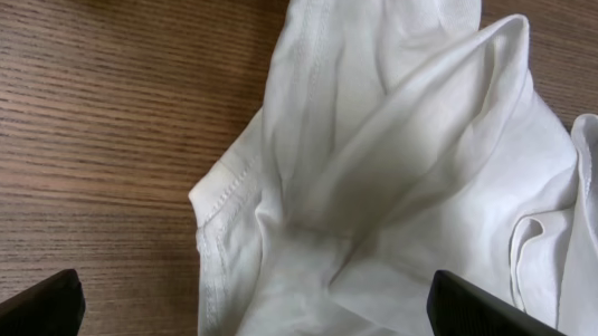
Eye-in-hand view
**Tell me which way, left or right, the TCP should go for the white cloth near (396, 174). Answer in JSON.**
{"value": "right"}

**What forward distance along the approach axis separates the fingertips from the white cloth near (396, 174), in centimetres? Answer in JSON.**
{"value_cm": 6.7}

